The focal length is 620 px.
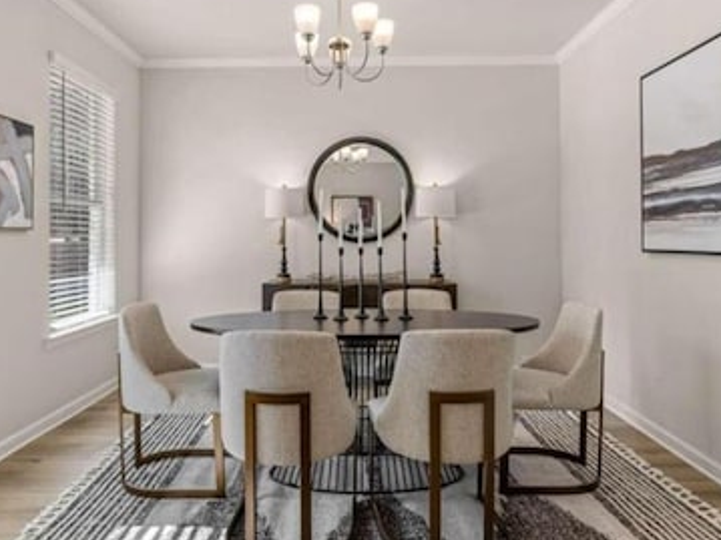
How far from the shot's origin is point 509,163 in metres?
5.15

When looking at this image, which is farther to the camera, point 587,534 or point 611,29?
point 611,29

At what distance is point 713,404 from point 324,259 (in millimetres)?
2900

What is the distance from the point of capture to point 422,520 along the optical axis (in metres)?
2.55

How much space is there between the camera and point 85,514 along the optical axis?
2.59 meters

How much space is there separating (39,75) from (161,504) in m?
2.48

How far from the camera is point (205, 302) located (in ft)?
17.1

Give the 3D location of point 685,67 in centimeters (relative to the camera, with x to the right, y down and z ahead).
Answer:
(162, -102, 311)

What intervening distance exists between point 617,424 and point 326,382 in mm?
2529

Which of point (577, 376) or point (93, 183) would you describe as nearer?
point (577, 376)

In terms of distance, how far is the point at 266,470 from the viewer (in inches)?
124

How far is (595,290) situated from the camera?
447 centimetres

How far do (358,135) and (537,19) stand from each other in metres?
1.64

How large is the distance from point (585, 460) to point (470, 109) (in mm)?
2997

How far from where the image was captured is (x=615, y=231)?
13.5 ft

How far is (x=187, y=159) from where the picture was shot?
202 inches

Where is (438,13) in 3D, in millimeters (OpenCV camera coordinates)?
(515, -1704, 4052)

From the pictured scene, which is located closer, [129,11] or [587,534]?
[587,534]

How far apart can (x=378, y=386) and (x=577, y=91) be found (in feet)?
9.29

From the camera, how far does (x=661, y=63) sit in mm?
3432

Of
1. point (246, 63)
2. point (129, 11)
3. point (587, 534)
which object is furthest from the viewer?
point (246, 63)

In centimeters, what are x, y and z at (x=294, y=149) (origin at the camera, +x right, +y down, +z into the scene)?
(-55, -101, 512)

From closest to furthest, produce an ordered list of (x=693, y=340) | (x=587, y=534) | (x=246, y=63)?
(x=587, y=534)
(x=693, y=340)
(x=246, y=63)
